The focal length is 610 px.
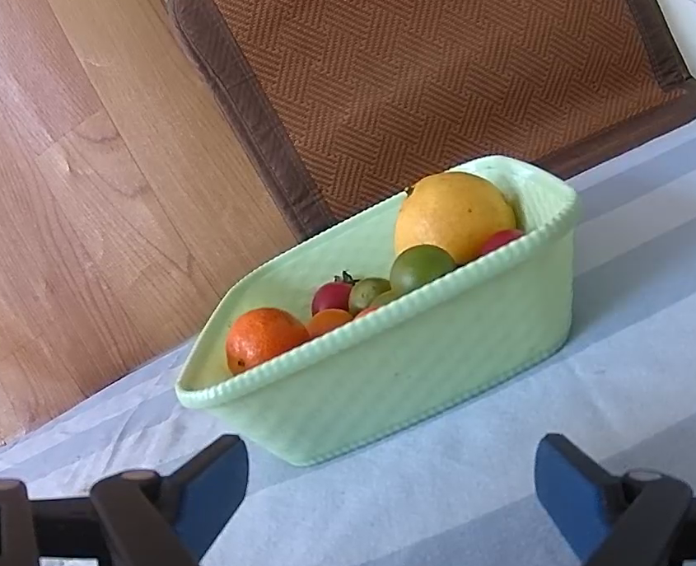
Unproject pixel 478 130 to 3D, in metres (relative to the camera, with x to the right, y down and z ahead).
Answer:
(0.109, -0.129, 0.497)

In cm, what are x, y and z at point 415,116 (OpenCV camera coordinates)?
(5.4, -13.7, 48.9)

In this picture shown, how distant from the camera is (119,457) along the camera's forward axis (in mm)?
351

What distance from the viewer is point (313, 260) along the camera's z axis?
36.2cm

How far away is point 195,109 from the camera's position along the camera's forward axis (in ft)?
1.61

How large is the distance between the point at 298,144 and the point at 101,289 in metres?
0.23

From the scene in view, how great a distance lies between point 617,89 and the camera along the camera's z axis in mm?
491

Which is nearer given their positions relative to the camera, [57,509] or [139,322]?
[57,509]

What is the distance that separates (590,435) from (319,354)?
0.297ft

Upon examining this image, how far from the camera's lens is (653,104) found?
47.5 cm

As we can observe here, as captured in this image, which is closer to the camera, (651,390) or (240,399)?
(651,390)

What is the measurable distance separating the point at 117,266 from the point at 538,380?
432 mm

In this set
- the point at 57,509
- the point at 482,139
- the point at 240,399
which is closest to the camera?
the point at 57,509

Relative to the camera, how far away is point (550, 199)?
0.24m

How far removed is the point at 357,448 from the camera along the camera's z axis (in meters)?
0.23

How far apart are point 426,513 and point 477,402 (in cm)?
5.4

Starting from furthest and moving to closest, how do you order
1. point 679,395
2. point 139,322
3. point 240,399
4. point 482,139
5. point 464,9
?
1. point 139,322
2. point 482,139
3. point 464,9
4. point 240,399
5. point 679,395

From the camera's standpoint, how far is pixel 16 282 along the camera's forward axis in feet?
1.76

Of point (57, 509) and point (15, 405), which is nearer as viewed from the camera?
point (57, 509)

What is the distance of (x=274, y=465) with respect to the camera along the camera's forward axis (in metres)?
0.25

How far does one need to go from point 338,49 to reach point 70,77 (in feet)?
0.78

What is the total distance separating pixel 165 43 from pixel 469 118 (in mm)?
264

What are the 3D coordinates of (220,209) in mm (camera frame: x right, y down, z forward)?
(-111, -64, 522)
